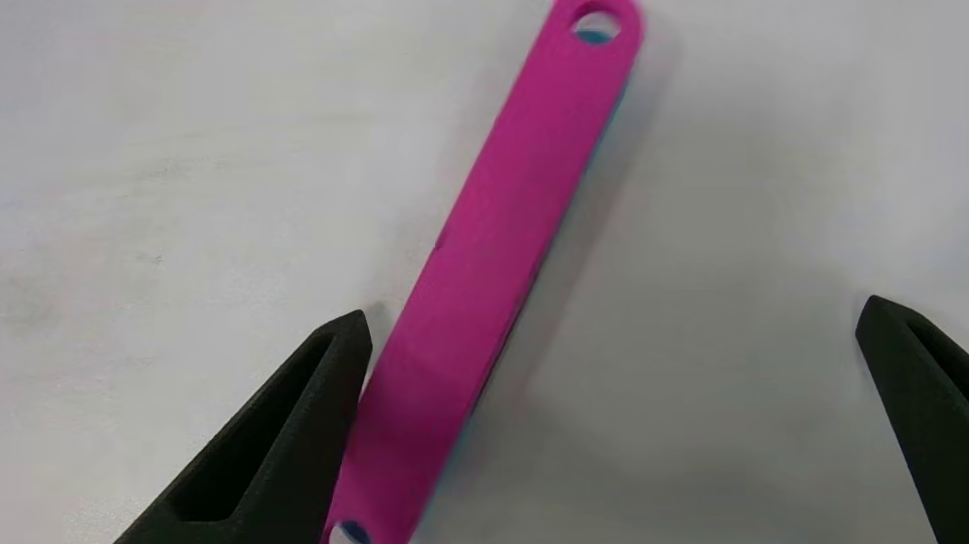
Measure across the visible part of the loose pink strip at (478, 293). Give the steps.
True size ≈ 2.0 cm
Edge pixels: (424, 267), (518, 312)
Size in pixels = √((518 − 424)² + (312 − 267)²) = 104 px
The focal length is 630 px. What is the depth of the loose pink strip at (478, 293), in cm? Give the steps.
Depth = focal length × true size / size in pixels = 630 × 2.0 / 104 = 12.1 cm
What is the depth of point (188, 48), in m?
0.15
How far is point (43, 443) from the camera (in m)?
0.14
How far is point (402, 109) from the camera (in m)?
0.14
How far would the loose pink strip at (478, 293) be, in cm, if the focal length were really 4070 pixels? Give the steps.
Depth = focal length × true size / size in pixels = 4070 × 2.0 / 104 = 78.3 cm
